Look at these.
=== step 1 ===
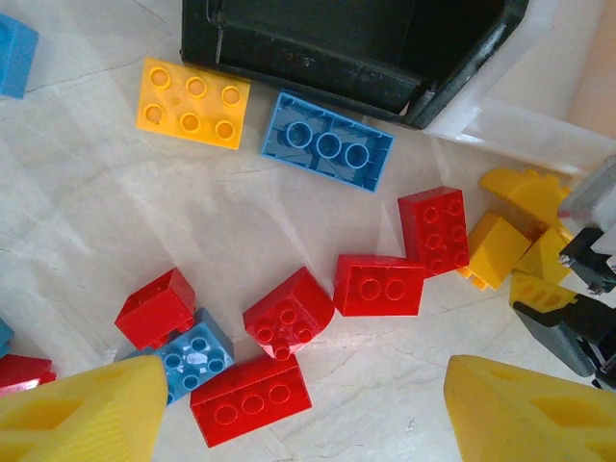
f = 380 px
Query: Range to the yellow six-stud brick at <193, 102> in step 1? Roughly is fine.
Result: 174 millimeters
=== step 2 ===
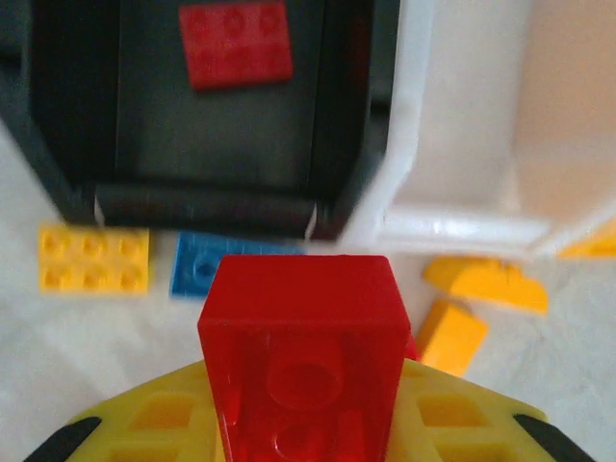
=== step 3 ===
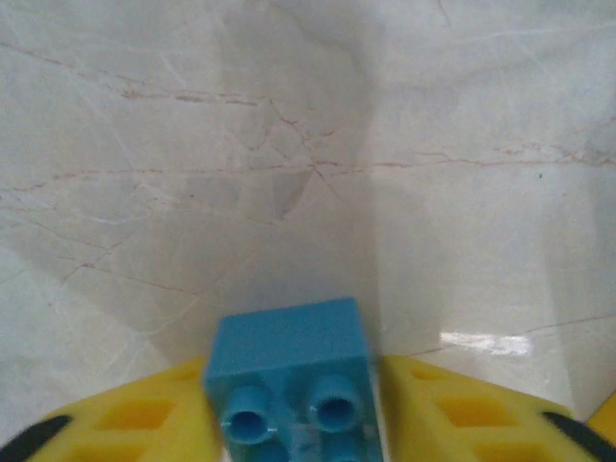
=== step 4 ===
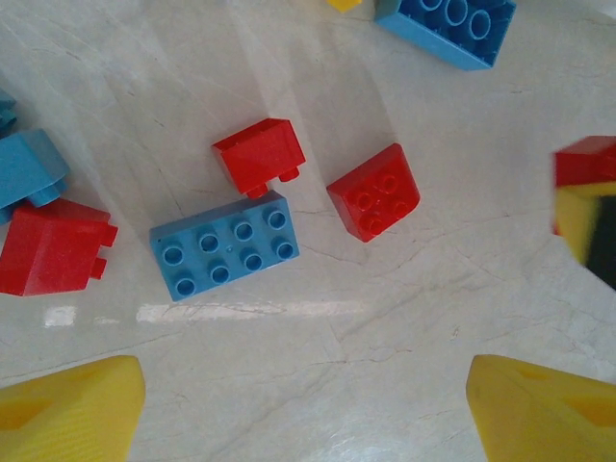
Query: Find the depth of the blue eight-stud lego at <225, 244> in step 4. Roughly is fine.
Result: 173 millimeters
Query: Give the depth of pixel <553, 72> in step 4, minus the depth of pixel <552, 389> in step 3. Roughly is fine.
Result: 140 millimeters
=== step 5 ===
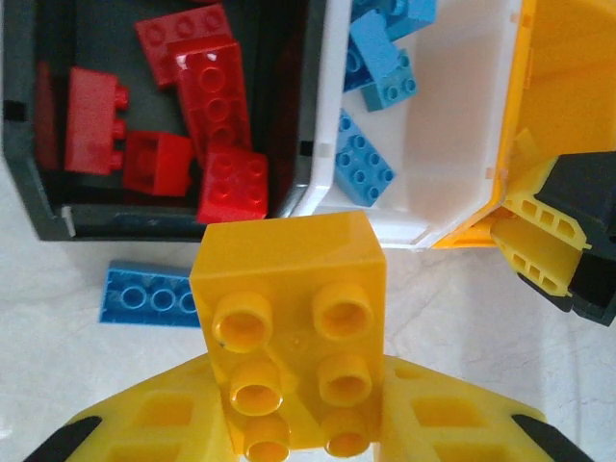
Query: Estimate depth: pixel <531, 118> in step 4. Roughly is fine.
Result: 240 millimeters
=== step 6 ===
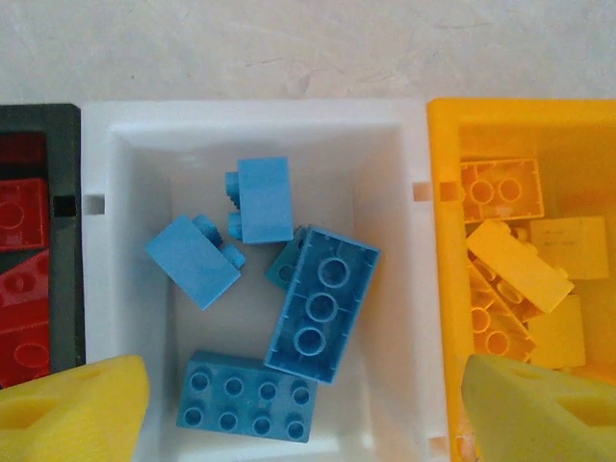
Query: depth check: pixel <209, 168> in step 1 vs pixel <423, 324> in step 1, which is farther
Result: pixel <423, 324> in step 1
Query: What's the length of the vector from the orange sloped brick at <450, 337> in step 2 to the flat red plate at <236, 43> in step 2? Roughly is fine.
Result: 194 millimeters
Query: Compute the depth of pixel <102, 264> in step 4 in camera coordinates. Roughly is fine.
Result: 165 millimeters
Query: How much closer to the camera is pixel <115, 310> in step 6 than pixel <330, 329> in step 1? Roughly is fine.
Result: 110 millimeters
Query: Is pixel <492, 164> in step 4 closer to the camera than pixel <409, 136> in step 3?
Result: no
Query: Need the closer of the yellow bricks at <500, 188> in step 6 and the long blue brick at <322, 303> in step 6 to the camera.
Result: the long blue brick
